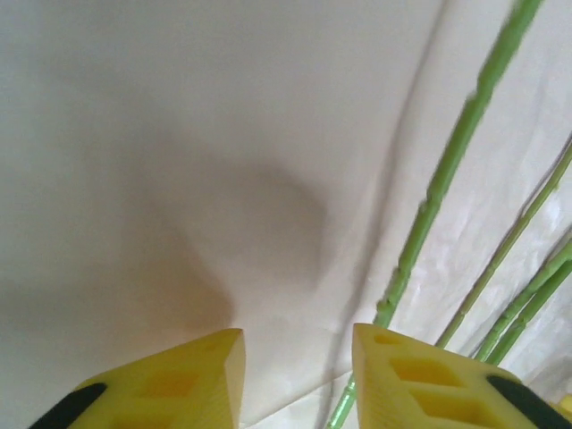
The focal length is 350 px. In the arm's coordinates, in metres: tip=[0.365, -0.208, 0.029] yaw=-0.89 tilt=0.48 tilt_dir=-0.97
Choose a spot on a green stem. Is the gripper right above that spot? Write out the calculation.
Green stem: at (550, 185)
Where the gripper would land: (274, 310)
Gap right in the picture: about 0.126 m
Gap up in the picture: about 0.016 m
Picture right, in the arm's axes = (cos(yaw), sin(yaw)) = (cos(-0.89), sin(-0.89)) = (0.629, -0.777)
Picture up, in the arm's axes = (-sin(yaw), cos(yaw)) = (0.777, 0.629)
Move = gap right * picture right + gap up * picture up = 0.126 * (0.629, -0.777) + 0.016 * (0.777, 0.629) = (0.092, -0.088) m
Goal = tip + move = (0.365, -0.208) + (0.092, -0.088) = (0.457, -0.296) m
Distance to move = sqrt(0.092^2 + (-0.088)^2) = 0.127 m
Lined up (within 0.02 m)? 0.127 >= 0.02, so no
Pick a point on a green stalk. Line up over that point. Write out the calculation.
Green stalk: at (511, 35)
Where the gripper would land: (274, 310)
Gap right in the picture: about 0.075 m
Gap up in the picture: about 0.073 m
Picture right, in the arm's axes = (cos(yaw), sin(yaw)) = (cos(-0.89), sin(-0.89)) = (0.629, -0.777)
Picture up, in the arm's axes = (-sin(yaw), cos(yaw)) = (0.777, 0.629)
Move = gap right * picture right + gap up * picture up = 0.075 * (0.629, -0.777) + 0.073 * (0.777, 0.629) = (0.104, -0.012) m
Goal = tip + move = (0.365, -0.208) + (0.104, -0.012) = (0.469, -0.220) m
Distance to move = sqrt(0.104^2 + (-0.012)^2) = 0.105 m
Lined up before moving (within 0.02 m)? 0.105 >= 0.02, so no
